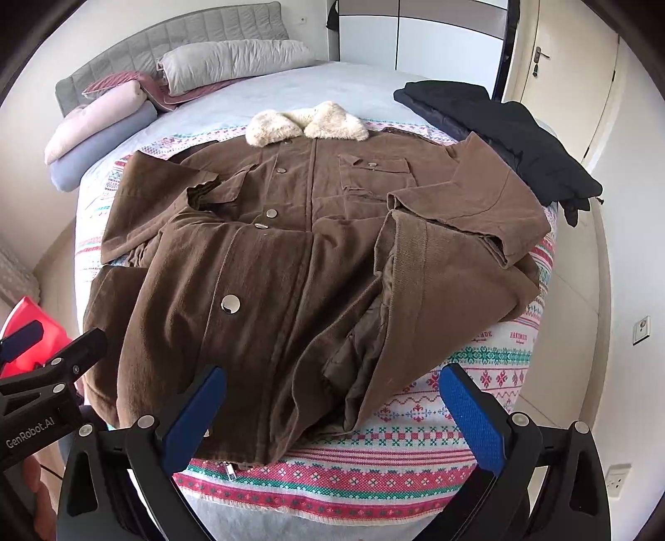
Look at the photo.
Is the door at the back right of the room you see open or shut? The door is shut.
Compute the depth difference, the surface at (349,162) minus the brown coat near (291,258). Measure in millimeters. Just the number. 183
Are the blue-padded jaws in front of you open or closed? They are open
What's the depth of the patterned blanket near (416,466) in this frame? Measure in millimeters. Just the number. 165
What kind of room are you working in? A bedroom
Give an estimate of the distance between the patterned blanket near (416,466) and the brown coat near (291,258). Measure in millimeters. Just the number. 208
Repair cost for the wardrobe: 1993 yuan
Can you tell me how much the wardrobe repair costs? The wardrobe repair costs 1993 yuan.
